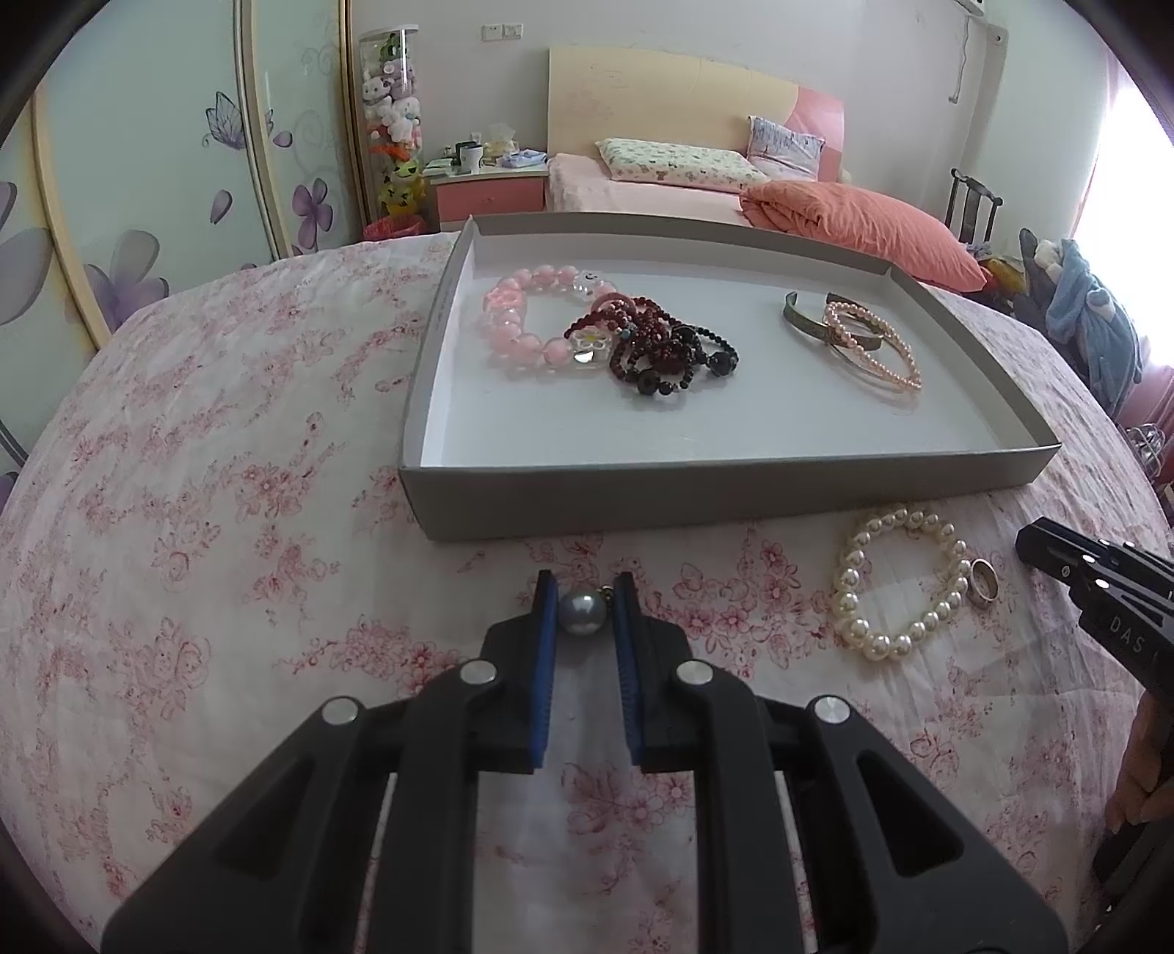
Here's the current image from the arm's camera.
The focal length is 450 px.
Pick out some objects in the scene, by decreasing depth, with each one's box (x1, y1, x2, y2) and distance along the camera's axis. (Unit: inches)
1. pink nightstand: [429, 164, 548, 231], 59.2 in
2. pink pillow: [741, 181, 985, 292], 34.4 in
3. pink pearl bracelet: [824, 300, 922, 392], 9.1 in
4. green bangle: [784, 292, 884, 351], 8.6 in
5. pink pearl bracelet: [483, 265, 616, 368], 8.1 in
6. white pearl bracelet: [832, 507, 971, 662], 4.7 in

